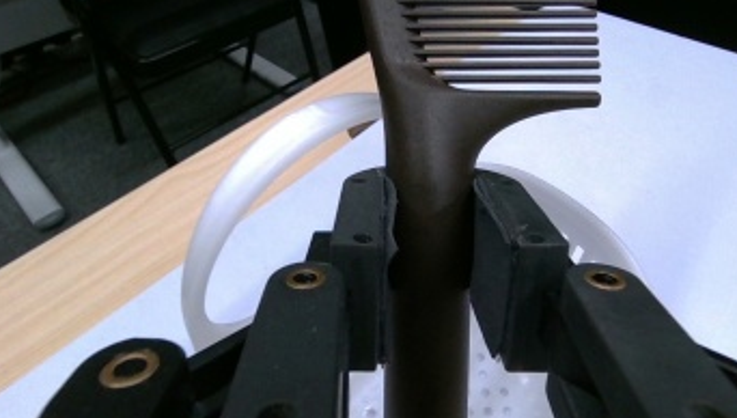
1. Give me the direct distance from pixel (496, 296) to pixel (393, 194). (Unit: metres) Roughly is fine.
0.03
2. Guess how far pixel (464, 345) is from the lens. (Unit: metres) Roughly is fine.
0.11
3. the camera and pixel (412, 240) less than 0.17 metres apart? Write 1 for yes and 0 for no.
1
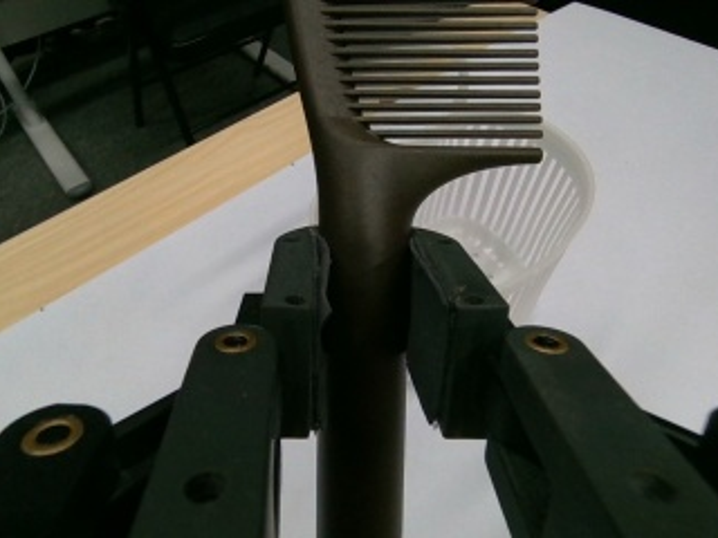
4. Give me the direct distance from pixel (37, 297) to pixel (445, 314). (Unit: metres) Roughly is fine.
0.33
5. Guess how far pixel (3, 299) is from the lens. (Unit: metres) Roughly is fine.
0.31
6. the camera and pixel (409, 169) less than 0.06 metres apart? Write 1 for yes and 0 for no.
0
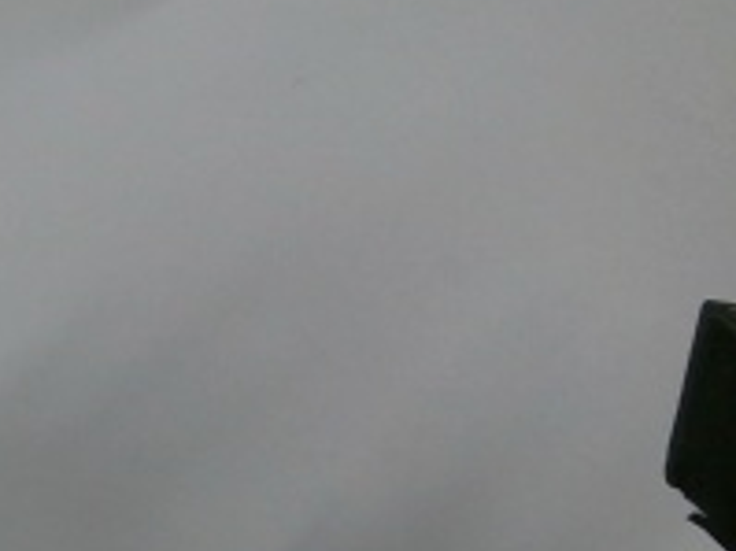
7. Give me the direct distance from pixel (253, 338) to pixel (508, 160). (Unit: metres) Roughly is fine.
0.08
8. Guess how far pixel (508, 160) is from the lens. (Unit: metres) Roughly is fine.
0.21
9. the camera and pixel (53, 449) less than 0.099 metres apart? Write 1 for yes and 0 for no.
0
